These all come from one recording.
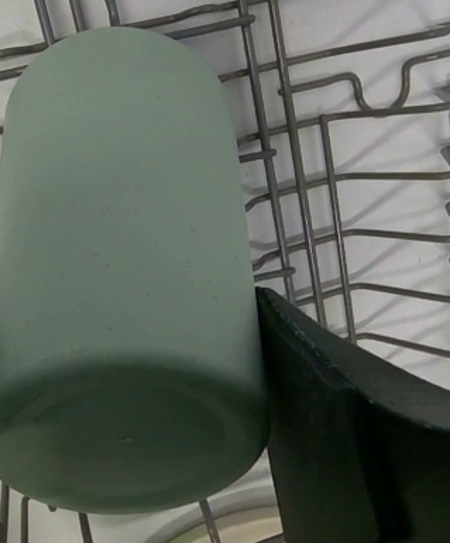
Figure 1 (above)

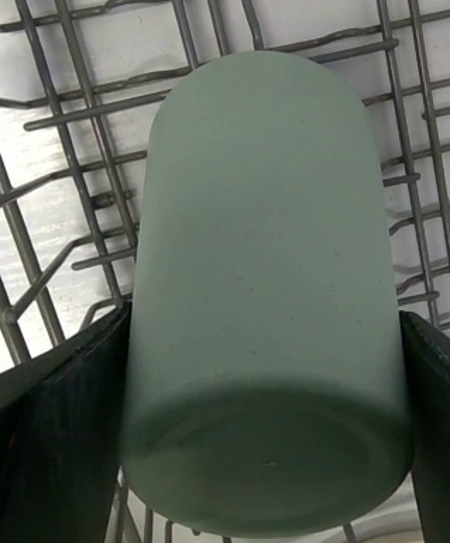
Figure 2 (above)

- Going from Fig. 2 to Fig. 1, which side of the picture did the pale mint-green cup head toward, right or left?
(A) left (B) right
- A
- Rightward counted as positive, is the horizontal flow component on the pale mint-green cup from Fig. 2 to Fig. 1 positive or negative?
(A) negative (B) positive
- A
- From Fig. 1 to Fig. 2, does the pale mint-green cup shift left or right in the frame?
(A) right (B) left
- A
